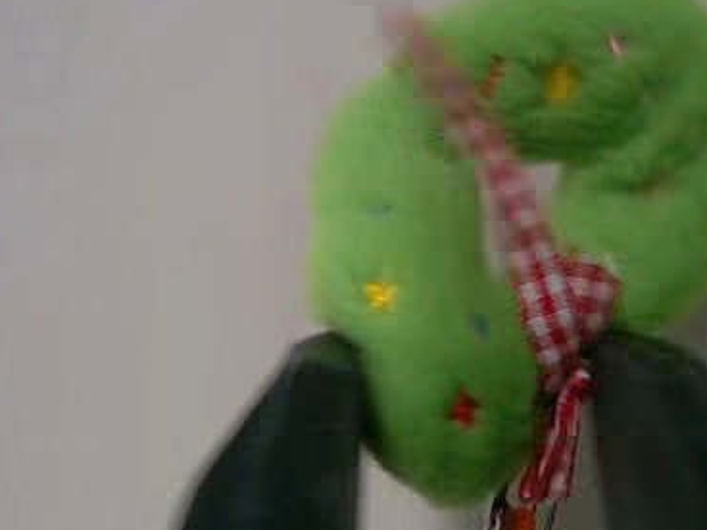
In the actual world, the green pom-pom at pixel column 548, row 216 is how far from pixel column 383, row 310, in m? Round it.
0.03 meters

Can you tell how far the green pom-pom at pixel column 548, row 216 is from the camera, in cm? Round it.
11 centimeters

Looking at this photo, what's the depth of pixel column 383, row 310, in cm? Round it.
9 centimeters

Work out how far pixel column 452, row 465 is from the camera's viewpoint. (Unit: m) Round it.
0.09 meters

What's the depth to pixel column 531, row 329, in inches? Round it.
4 inches

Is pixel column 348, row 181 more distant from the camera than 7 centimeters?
yep

